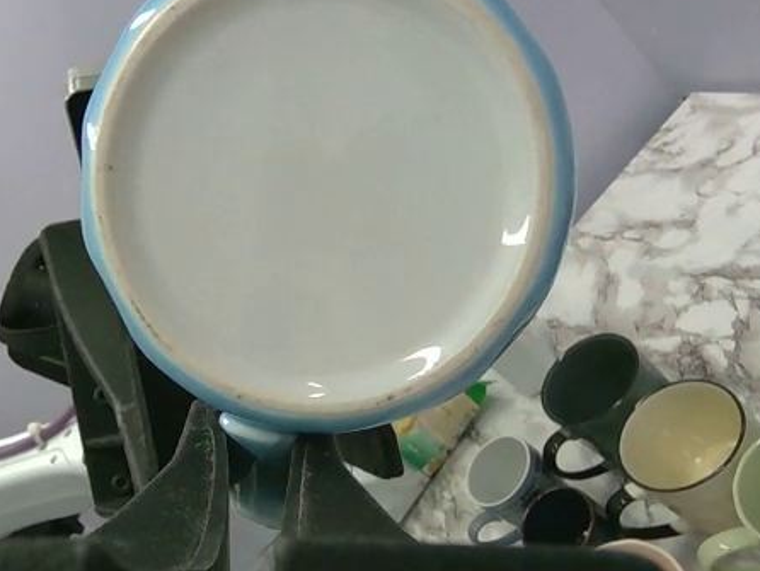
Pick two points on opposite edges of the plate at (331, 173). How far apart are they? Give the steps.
Actual size ~ 7.7 cm
Opposite edges: (84, 178), (571, 178)
Size in the image = 571 - 84 = 487 px
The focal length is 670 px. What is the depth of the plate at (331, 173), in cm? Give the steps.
Distance = focal length * actual size / size in the image = 670 * 7.7 / 487 = 10.6 cm
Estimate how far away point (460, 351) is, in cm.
10.6
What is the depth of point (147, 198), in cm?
11.0
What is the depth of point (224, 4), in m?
0.102
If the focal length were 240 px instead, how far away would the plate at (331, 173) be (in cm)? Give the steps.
Distance = focal length * actual size / size in the image = 240 * 7.7 / 487 = 3.8 cm
